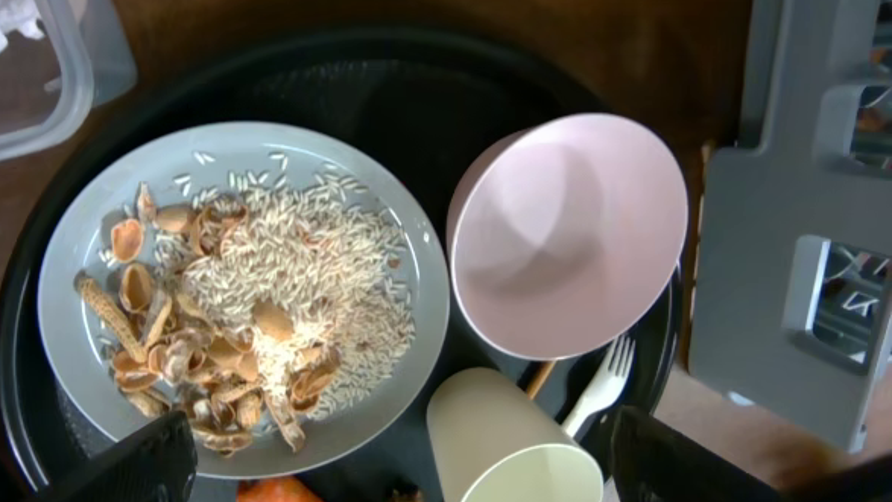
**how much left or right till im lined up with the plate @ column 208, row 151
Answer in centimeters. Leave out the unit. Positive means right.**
-8.5

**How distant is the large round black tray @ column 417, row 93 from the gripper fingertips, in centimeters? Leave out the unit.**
18.0

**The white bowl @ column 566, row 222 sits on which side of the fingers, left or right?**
right

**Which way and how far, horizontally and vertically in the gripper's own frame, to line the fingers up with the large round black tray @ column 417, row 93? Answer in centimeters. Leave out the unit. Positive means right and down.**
(0.5, -4.0)

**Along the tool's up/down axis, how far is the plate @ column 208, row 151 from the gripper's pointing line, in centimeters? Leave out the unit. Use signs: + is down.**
-2.1

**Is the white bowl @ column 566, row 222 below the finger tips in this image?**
no

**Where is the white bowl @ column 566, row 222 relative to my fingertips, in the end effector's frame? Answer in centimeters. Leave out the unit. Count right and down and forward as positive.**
(8.9, 2.9, 18.4)

